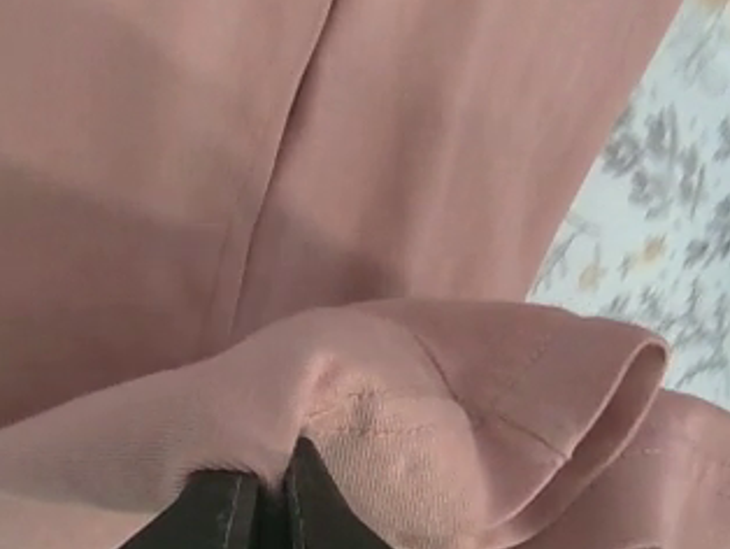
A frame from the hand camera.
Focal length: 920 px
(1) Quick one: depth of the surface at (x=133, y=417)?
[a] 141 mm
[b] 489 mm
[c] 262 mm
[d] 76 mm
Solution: [a] 141 mm
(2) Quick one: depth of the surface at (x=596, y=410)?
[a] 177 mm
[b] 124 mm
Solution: [a] 177 mm
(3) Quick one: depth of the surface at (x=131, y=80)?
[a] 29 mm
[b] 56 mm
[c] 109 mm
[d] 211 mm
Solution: [d] 211 mm
